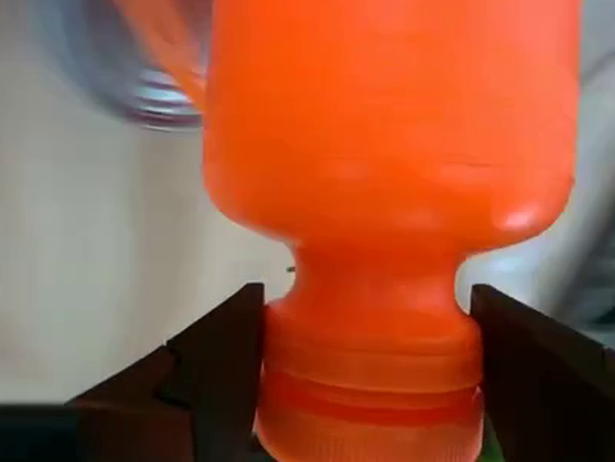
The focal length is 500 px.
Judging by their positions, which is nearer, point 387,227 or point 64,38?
point 387,227

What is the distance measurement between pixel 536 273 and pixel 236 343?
39.8 centimetres

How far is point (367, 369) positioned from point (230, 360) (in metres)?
0.022

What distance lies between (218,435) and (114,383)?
18mm

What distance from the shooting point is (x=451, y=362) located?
0.082 metres

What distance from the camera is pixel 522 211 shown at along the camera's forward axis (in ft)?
0.267

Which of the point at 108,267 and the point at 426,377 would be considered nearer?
the point at 426,377

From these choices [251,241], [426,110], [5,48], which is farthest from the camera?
[251,241]

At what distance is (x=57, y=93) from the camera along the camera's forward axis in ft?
0.650

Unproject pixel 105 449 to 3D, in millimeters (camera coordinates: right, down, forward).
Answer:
(-17, 18, 42)

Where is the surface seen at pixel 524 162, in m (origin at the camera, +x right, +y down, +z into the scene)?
(0.036, -0.011, 0.079)

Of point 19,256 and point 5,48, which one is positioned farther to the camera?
point 19,256

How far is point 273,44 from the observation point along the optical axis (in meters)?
0.078

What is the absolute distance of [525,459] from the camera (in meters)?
0.079

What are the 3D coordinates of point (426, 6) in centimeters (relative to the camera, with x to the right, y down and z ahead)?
(1.8, -3.4, 7.3)

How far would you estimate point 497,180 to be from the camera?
0.255ft

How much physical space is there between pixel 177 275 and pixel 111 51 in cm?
12.3

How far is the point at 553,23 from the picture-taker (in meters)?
0.080

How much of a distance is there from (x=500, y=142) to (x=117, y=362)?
27.2 centimetres

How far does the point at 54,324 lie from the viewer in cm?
26.0

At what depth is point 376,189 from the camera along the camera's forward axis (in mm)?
76

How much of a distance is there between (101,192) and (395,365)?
7.44 inches

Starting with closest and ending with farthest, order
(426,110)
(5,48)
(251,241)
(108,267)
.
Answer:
(426,110)
(5,48)
(108,267)
(251,241)
